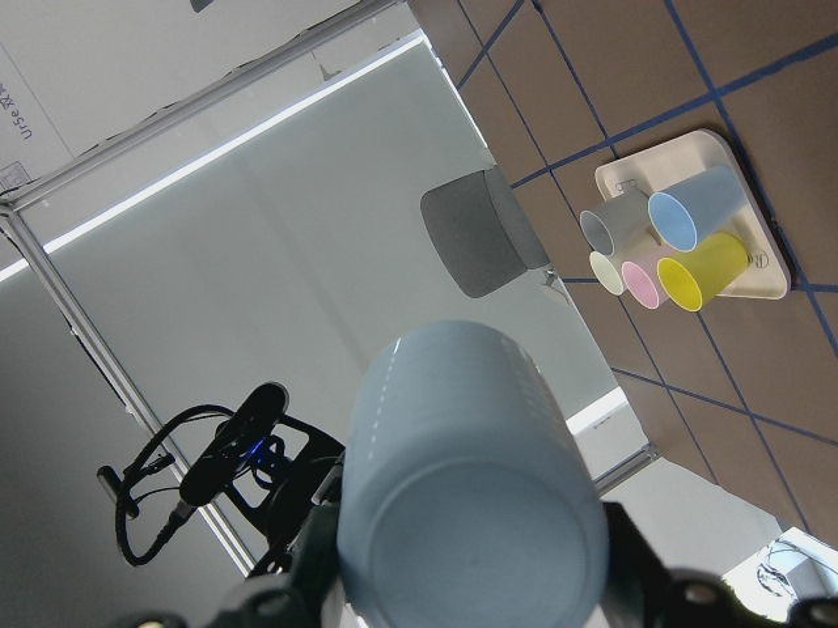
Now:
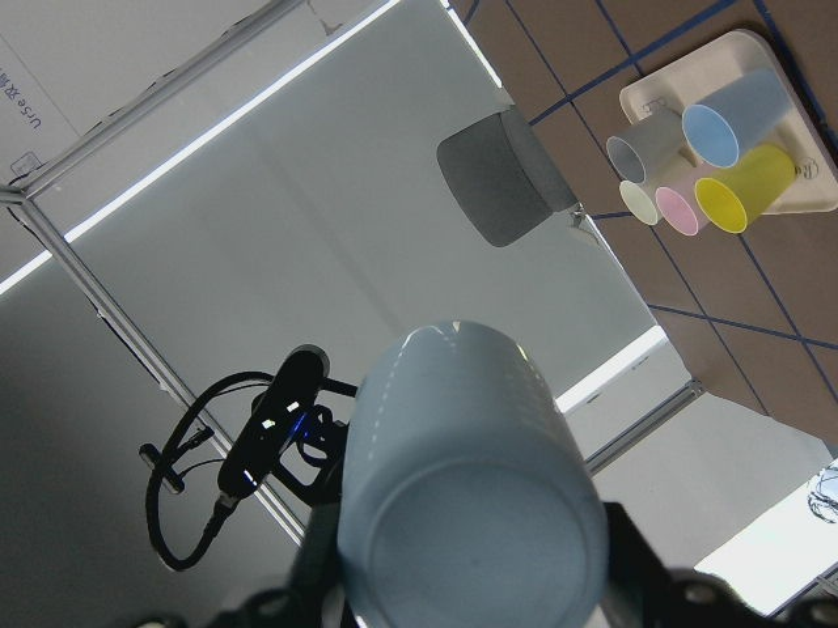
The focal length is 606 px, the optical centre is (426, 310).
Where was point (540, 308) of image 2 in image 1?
hidden
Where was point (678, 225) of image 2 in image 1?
[641, 298]
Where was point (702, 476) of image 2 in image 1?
[655, 541]
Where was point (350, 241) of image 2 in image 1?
[328, 279]
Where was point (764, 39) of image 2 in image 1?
[724, 141]
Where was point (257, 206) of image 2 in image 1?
[239, 236]
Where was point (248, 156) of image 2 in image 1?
[236, 187]
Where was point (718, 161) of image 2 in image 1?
[678, 244]
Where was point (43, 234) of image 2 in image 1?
[25, 246]
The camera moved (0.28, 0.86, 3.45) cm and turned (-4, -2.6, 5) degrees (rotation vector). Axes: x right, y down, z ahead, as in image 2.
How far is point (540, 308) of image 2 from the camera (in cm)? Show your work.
In image 1: hidden, so can't triangulate
Depth by eye ≈ 231.8 cm
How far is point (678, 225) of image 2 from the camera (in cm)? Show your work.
In image 1: (641, 298)
Lens distortion: small
Corrected for the turn = (641, 298) rotated by (4, 2.6, -5) degrees = (670, 235)
Parallax in y = 235 - 225 = 10 px
Pixels from centre = 235 - 310 = -75 px
Depth = (focal length · move down - pixels from centre · move ahead) / parallax = (606 · 0.86 - (-75) · 3.45) / 10 = (521.16 - (-258.75)) / 10 = 779.91 / 10 = 78.0 cm
